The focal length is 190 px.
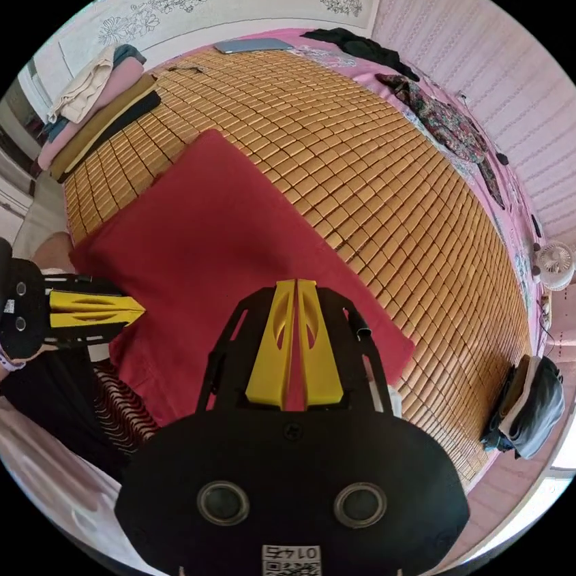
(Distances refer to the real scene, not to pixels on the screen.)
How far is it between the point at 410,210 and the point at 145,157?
0.55 m

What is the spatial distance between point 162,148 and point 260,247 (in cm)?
30.5

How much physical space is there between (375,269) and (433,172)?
0.36m

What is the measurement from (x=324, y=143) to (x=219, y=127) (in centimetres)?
21.4

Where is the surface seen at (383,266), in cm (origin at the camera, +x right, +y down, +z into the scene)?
(15.8, -3.4, 28.9)

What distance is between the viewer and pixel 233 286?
0.24 meters

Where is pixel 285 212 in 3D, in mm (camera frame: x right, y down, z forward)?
(-3, -107, 256)

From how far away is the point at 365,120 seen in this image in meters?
0.34

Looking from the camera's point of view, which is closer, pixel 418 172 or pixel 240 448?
pixel 240 448

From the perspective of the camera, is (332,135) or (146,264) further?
(332,135)

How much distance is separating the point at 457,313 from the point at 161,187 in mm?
601

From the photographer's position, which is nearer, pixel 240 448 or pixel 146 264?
pixel 240 448

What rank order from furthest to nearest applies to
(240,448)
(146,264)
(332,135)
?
(332,135)
(146,264)
(240,448)

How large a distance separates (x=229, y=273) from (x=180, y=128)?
1.151 ft

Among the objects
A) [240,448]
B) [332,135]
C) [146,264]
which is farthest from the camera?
[332,135]

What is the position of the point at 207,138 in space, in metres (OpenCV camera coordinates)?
(-0.148, -0.268, 0.263)

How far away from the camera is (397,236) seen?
0.986 ft

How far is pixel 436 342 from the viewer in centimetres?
28.6

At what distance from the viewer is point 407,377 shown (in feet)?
0.89

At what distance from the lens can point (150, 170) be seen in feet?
0.85

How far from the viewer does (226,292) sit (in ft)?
0.78

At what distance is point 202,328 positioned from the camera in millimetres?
227

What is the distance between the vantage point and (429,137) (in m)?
0.38
